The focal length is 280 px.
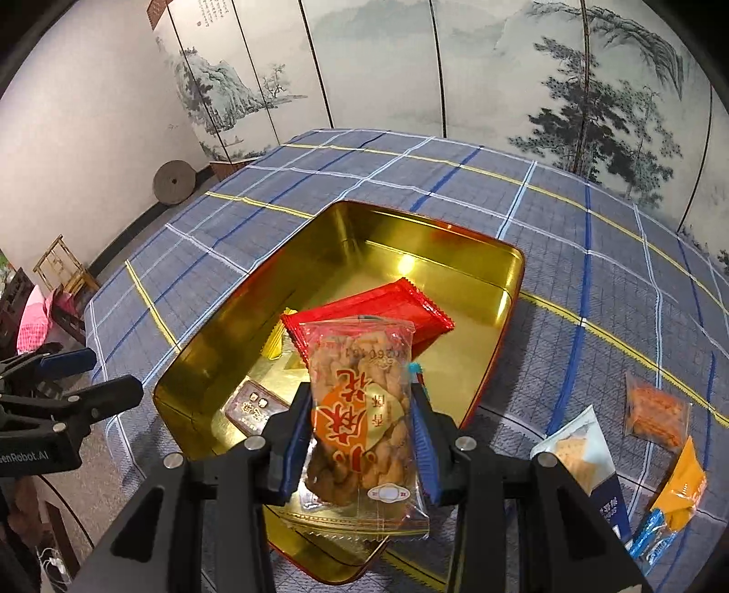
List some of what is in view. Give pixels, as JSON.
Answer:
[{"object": "orange cracker packet", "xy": [656, 411]}, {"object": "yellow packet", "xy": [681, 488]}, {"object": "tin", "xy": [510, 292]}, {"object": "red packet", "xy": [387, 310]}]

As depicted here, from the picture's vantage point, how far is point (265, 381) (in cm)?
20.4

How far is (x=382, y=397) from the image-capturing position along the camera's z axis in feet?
0.332

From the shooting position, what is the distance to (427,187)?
337 mm

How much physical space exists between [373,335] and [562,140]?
3.101 ft

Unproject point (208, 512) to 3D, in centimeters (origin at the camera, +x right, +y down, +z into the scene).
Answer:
(-10.8, 14.0, 14.1)

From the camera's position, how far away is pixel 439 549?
115mm

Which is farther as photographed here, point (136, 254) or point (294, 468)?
point (136, 254)

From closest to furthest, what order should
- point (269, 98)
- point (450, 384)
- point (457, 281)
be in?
point (450, 384) → point (457, 281) → point (269, 98)

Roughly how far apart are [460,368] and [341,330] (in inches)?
4.20

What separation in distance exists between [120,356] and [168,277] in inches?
5.10

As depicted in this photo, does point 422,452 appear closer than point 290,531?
Yes

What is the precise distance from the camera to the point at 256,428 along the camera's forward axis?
157mm

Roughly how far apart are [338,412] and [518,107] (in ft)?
3.232

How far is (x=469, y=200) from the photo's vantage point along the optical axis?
0.308 meters

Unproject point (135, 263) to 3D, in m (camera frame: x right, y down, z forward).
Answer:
(-0.402, -0.093, 0.378)

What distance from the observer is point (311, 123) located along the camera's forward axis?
1096 millimetres

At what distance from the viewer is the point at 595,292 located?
0.646 feet
